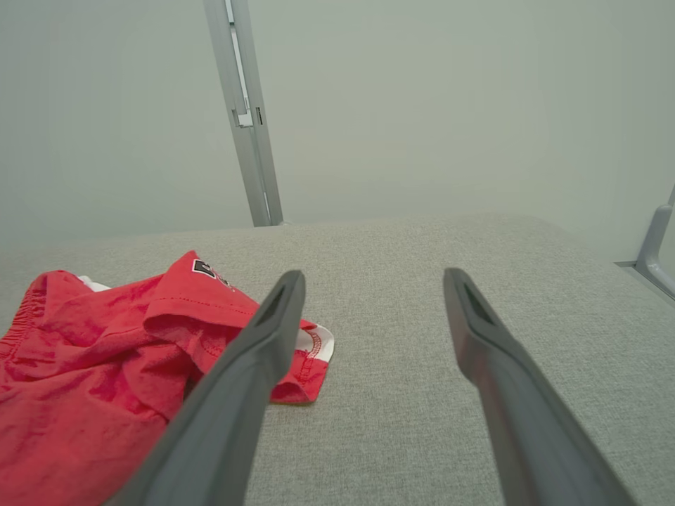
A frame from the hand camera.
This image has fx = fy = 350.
distance from camera to point (460, 393)? Report lengths in cm. Tell me briefly.
The camera is 24 centimeters from point (460, 393).

distance from camera to point (424, 164)? Report lengths in cm. Tell me briefly.
The camera is 77 centimeters from point (424, 164).

distance from camera to point (418, 344)? Report lengths in cm. Tell me briefly.
The camera is 28 centimeters from point (418, 344).

distance from camera to point (162, 399)? Report lengths in cm. Tell me briefly.
The camera is 21 centimeters from point (162, 399).

distance from camera to point (161, 201)? Report lengths in cm. Tell me briefly.
The camera is 83 centimeters from point (161, 201).

